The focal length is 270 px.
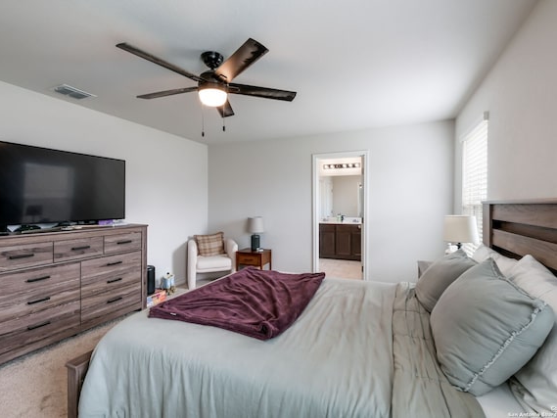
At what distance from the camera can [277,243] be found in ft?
15.6

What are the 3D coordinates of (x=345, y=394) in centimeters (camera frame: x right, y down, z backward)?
(25, 70, -102)

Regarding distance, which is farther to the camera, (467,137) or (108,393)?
(467,137)

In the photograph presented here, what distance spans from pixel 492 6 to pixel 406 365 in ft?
6.63

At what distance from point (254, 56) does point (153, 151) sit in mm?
3002

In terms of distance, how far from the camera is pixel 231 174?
504 cm

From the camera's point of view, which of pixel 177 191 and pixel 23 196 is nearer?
pixel 23 196

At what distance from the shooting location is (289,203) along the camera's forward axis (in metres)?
4.65

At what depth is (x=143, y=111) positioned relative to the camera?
3.32m

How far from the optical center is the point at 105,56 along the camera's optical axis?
210 cm

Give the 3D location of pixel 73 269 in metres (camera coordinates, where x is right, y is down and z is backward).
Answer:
(-1.99, 0.59, -2.63)

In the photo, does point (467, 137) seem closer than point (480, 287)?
No

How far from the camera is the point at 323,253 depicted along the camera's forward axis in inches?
250

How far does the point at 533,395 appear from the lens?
92 cm

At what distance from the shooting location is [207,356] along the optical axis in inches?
49.2

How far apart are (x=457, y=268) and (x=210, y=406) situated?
157 cm

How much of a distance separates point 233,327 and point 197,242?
3308 millimetres

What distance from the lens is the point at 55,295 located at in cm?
249

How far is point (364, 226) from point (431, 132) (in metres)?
1.63

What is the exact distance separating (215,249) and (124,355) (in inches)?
130

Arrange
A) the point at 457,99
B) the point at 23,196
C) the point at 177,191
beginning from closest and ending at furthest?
1. the point at 23,196
2. the point at 457,99
3. the point at 177,191

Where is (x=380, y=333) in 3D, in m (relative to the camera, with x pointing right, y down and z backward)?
(0.54, 0.66, -1.44)

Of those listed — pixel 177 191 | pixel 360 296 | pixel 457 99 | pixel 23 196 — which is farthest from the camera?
pixel 177 191
